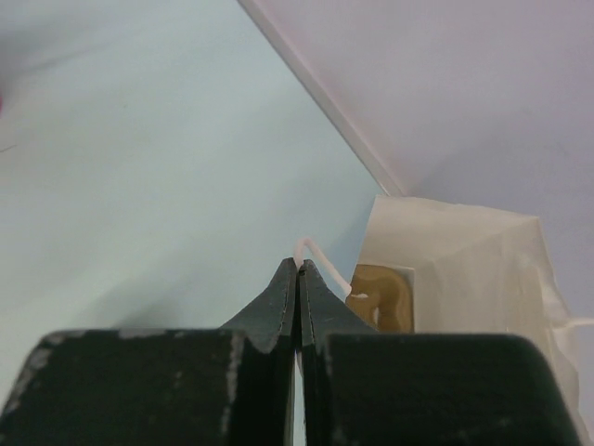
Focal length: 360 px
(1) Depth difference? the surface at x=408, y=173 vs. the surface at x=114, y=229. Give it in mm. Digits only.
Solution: 90
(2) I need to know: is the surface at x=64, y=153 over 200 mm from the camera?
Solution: Yes.
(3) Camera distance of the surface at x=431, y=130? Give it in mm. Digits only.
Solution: 450
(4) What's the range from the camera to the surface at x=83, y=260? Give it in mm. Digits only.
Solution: 417
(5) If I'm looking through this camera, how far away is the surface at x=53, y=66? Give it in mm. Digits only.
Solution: 470
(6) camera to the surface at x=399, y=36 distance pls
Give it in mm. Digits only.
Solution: 411
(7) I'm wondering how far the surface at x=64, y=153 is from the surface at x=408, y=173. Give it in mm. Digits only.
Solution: 455
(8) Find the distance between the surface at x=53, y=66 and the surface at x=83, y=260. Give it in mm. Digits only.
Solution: 265
